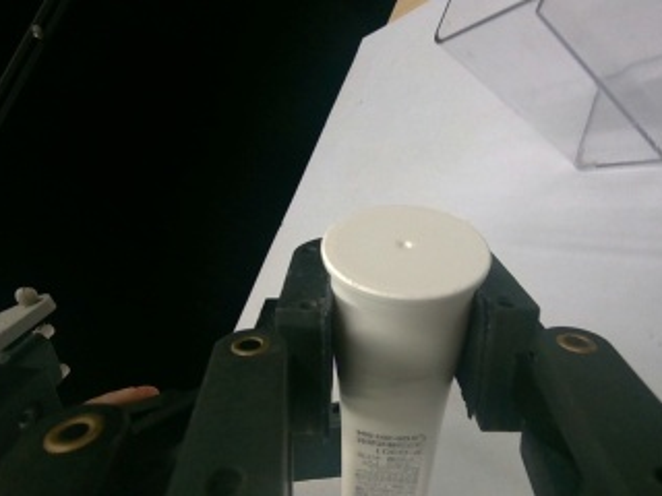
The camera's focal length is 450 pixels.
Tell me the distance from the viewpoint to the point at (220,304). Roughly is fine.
About 89 cm

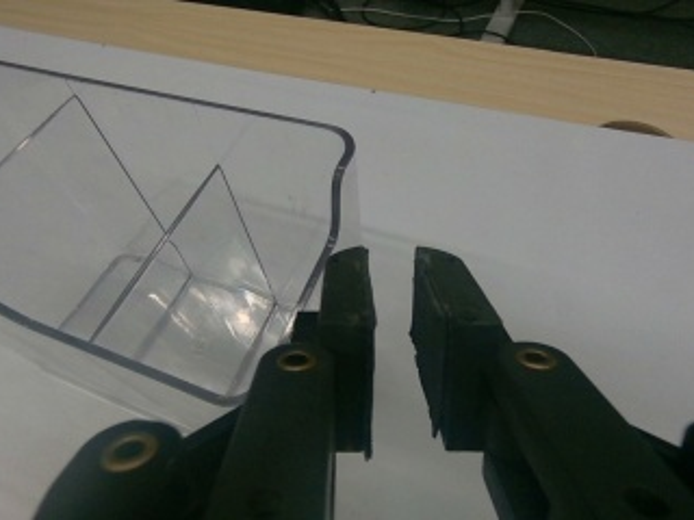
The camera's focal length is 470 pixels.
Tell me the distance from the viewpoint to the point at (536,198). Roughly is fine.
About 22 cm

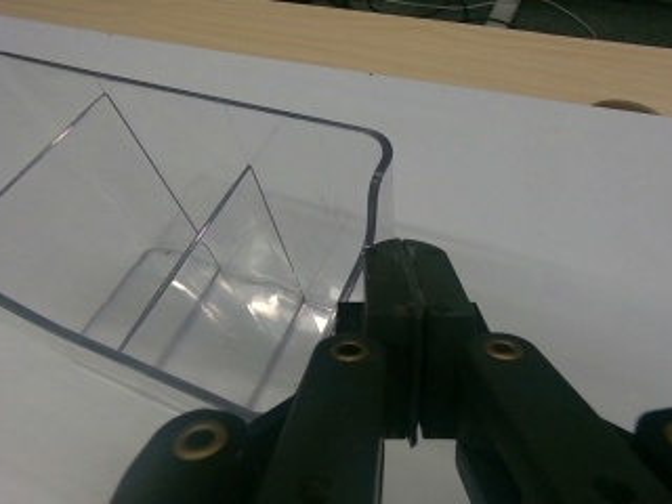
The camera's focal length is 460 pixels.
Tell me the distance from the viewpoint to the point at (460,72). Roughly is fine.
About 30 cm

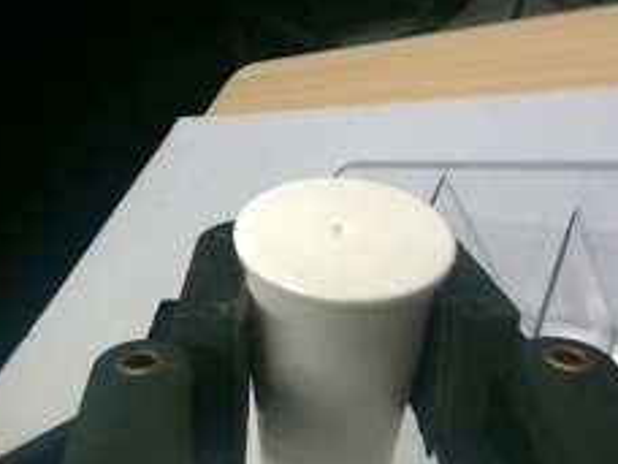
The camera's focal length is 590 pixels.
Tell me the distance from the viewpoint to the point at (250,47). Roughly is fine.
About 141 cm

